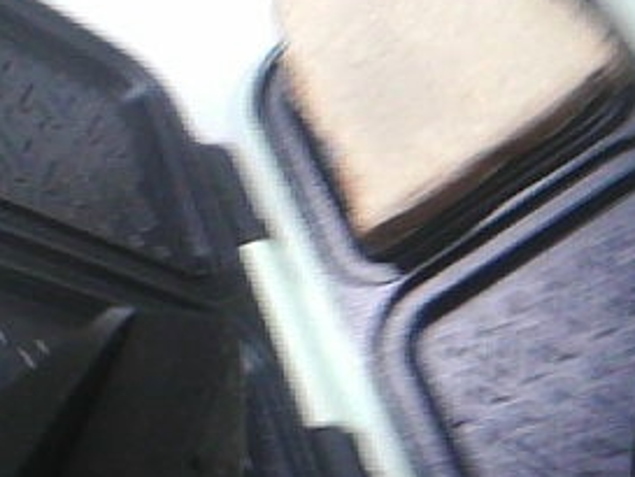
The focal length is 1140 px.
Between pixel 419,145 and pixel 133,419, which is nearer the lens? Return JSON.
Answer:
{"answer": "pixel 133,419"}
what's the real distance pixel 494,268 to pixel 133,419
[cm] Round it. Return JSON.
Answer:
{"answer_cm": 29}
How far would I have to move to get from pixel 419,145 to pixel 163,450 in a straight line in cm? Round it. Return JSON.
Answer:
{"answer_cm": 31}
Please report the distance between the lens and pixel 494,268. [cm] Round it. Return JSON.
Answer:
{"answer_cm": 39}
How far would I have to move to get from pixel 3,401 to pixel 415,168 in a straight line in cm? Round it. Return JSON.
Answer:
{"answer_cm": 31}
